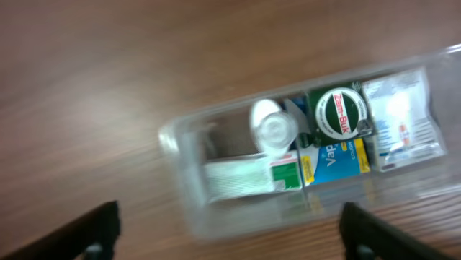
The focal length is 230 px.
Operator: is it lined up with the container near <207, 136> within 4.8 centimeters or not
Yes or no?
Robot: no
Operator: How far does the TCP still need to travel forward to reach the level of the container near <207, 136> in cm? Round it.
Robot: approx. 24 centimeters
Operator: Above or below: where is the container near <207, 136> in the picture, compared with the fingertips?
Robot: above
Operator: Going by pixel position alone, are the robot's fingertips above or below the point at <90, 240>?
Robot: above
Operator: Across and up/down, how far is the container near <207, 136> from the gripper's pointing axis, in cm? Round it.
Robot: left by 3 centimeters, then down by 9 centimeters
